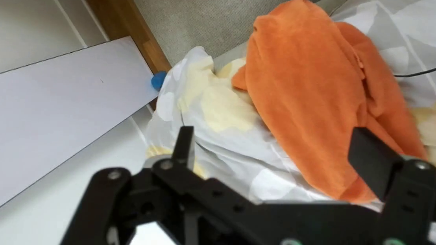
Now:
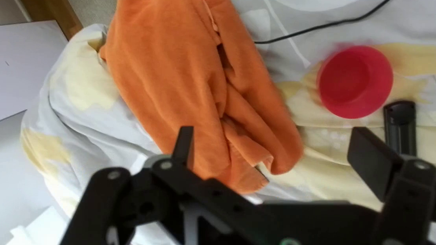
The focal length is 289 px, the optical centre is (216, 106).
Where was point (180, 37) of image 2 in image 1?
[329, 75]
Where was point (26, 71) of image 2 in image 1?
[116, 86]
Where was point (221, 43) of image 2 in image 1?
[365, 79]
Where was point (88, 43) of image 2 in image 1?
[211, 71]
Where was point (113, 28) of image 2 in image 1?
[253, 63]
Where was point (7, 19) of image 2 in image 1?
[91, 39]
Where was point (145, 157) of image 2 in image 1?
[269, 170]
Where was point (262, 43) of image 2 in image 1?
[401, 76]
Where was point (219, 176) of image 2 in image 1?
[347, 189]
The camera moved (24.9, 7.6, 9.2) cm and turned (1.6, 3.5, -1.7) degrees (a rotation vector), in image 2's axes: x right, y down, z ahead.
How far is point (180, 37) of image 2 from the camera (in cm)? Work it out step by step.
In image 1: (329, 75)
Lens distortion: small
Corrected for the turn = (329, 75) rotated by (-1.6, -3.5, 1.7) degrees = (310, 87)
Shift in x = 310 - 180 = 130 px
Pixels from centre = 310 - 216 = 94 px
Depth = (focal length * move right - pixels from centre * move ahead) / shift = (289 * 24.9 - 94 * 9.2) / 130 = (7196.1 - 864.8) / 130 = 6331.3 / 130 = 48.7 cm
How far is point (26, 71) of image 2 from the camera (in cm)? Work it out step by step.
In image 1: (116, 86)
Lens distortion: small
Corrected for the turn = (116, 86) rotated by (-1.6, -3.5, 1.7) degrees = (97, 90)
Shift in x = 97 - 26 = 71 px
Pixels from centre = 97 - 216 = -119 px
Depth = (focal length * move right - pixels from centre * move ahead) / shift = (289 * 24.9 - (-119) * 9.2) / 71 = (7196.1 - (-1094.8)) / 71 = 8290.9 / 71 = 116.8 cm
